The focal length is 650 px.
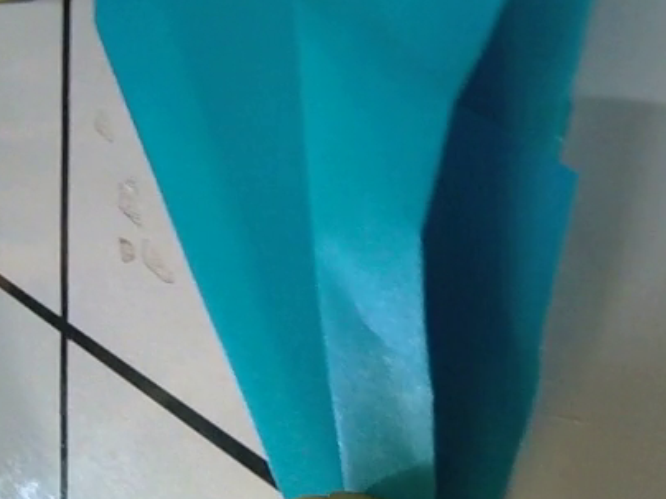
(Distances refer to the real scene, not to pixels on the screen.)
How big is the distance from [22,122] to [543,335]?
135 millimetres

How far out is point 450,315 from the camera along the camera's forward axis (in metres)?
0.076

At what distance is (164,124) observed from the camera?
0.116m

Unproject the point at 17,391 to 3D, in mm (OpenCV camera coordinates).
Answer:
(-89, 40, 178)

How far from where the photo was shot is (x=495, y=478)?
78mm

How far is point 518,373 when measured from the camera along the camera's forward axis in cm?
7.4

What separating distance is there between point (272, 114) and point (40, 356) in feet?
0.355

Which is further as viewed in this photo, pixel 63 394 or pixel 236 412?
pixel 63 394

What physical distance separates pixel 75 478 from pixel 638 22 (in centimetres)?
15.7

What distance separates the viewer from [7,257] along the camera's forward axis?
171mm

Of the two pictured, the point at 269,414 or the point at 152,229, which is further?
the point at 152,229

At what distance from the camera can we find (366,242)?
0.267 feet

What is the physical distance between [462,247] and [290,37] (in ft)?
0.126

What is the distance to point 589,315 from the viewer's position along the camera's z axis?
0.070 metres

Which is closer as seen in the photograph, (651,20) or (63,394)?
(651,20)

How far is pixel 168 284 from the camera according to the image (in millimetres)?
122

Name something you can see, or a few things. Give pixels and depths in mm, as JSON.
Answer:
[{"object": "layered paper", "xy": [348, 185], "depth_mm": 82}]

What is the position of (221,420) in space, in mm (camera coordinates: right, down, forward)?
(-20, 31, 116)
